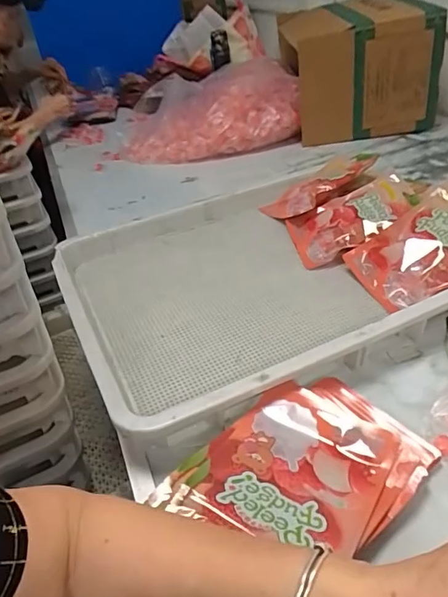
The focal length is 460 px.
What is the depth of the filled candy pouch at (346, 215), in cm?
79.6
